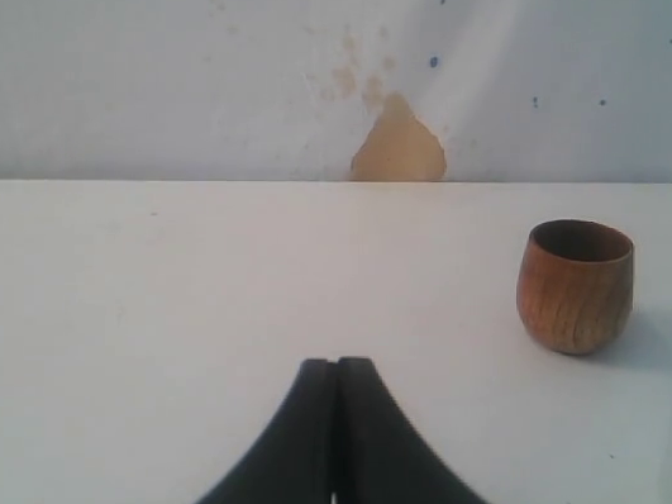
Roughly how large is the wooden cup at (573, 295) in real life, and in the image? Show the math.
Real span ≈ 8.2 cm
Endpoints: (570, 355), (579, 221)
Apparent span = √((579 - 570)² + (355 - 221)²) = 134 px
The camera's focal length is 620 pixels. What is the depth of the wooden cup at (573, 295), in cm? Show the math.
Depth = focal length · real span / apparent span = 620 · 8.2 / 134 = 37.9 cm
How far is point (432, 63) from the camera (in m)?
0.613
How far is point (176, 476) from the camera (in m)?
0.305
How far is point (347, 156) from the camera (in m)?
0.668
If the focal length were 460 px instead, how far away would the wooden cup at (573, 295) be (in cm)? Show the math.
Depth = focal length · real span / apparent span = 460 · 8.2 / 134 = 28.1 cm
